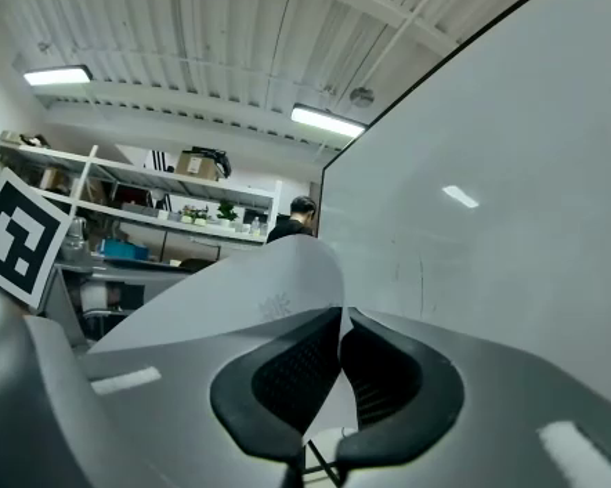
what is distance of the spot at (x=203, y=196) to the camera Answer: 2209 millimetres
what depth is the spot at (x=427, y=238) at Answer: 344 millimetres
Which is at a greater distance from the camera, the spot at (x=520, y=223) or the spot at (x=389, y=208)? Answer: the spot at (x=389, y=208)
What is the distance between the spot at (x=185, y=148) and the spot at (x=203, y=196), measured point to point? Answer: 850 millimetres
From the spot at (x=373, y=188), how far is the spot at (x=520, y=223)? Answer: 383 millimetres
